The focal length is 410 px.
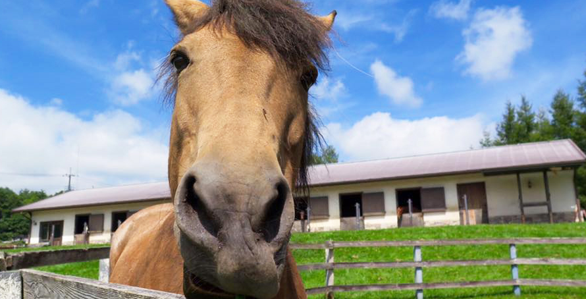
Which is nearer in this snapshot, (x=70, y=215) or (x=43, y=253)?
(x=43, y=253)

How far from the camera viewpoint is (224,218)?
4.25 ft

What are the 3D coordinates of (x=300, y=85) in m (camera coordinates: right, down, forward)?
(0.04, -0.36, 2.31)

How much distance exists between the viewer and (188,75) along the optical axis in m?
2.14

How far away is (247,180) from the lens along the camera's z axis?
1355 mm

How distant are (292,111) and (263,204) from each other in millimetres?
877

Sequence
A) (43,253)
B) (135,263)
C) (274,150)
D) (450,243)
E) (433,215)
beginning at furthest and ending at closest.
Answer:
(433,215) > (450,243) > (43,253) > (135,263) > (274,150)

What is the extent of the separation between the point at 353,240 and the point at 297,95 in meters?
15.2

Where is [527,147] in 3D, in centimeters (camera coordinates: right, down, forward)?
(1562, -16, 2782)

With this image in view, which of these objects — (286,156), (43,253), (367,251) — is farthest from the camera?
(367,251)

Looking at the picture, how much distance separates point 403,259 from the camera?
13871 mm

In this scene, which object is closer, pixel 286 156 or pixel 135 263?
pixel 286 156

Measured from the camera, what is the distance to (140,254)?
3.67 m

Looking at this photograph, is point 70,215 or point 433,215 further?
point 70,215

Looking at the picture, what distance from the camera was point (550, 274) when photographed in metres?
11.6

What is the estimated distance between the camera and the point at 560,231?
16.2 m

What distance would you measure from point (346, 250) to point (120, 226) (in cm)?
1072

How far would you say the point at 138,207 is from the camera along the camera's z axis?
3085 cm

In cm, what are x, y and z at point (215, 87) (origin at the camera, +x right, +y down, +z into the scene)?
(-36, -29, 191)

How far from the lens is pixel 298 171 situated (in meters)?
2.42

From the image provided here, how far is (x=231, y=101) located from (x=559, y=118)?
5392 centimetres

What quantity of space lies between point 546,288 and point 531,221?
505 inches

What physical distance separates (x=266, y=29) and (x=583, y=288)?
11801 mm
